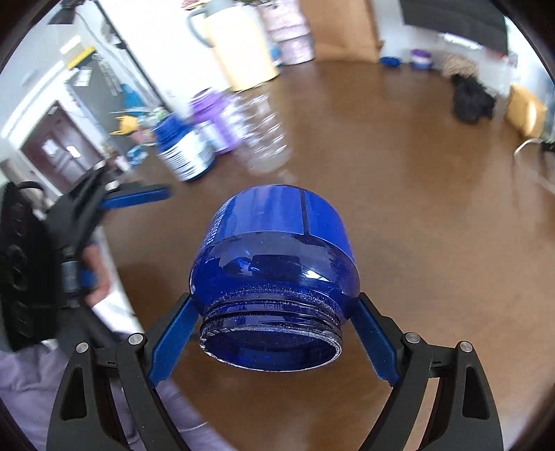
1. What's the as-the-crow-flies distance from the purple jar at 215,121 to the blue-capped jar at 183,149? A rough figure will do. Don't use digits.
six centimetres
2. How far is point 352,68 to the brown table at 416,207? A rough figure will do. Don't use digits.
forty-four centimetres
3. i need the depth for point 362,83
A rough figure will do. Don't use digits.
thirty-one centimetres
